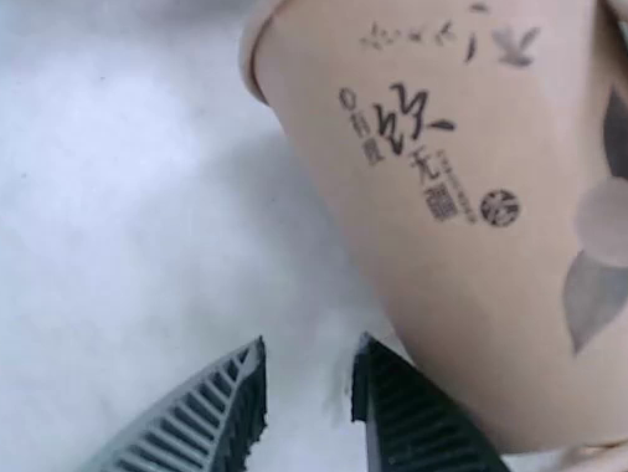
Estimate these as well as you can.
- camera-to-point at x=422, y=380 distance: 116 mm
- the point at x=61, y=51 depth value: 141 mm
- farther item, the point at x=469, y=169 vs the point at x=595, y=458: The point at x=595, y=458
